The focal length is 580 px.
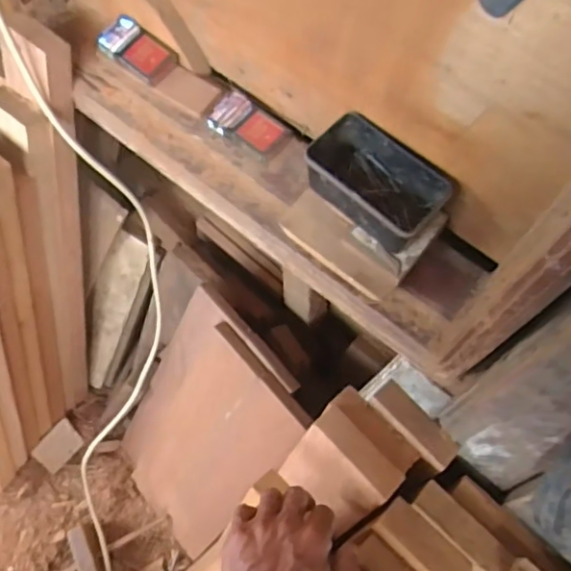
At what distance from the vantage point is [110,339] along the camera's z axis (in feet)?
4.16

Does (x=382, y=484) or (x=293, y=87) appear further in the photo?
(x=293, y=87)

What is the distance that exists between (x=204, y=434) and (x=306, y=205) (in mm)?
528

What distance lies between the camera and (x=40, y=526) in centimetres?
123.2

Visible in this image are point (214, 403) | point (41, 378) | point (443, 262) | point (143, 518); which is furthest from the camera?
point (143, 518)

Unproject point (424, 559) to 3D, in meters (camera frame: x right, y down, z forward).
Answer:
(0.136, 0.268, 0.568)

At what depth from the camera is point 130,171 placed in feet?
3.65

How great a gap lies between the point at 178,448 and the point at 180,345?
21.0 centimetres

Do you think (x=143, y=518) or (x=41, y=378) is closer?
(x=41, y=378)

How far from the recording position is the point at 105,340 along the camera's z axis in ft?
4.17

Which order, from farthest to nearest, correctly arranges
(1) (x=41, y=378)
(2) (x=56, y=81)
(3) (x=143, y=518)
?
1. (3) (x=143, y=518)
2. (1) (x=41, y=378)
3. (2) (x=56, y=81)

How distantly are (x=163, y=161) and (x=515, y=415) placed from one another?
0.49 metres

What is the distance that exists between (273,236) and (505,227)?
25.5 cm

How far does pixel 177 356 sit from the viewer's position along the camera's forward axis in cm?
102.8

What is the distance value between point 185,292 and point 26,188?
326 millimetres

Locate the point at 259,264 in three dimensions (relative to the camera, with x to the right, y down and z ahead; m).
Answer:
(-0.048, -0.037, 1.052)

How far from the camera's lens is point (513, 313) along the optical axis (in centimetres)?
43.5

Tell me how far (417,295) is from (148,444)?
0.76 m

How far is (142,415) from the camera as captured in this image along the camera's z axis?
1190mm

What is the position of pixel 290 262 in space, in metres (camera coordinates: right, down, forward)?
(0.006, -0.026, 0.682)

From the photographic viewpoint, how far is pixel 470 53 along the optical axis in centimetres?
45.6

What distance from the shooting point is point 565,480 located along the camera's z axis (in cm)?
51.1

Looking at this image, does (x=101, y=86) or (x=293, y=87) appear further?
(x=101, y=86)
